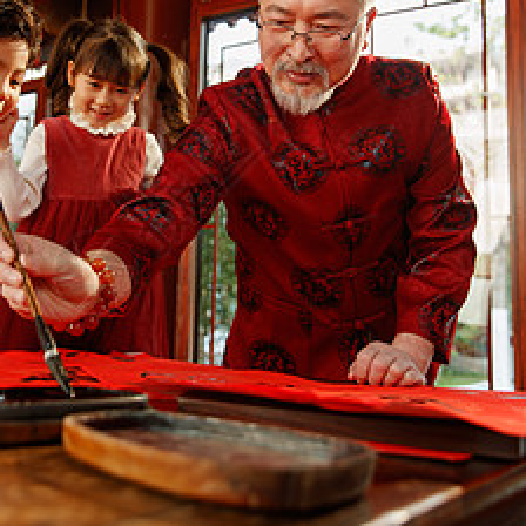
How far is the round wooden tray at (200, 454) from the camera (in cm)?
49.9
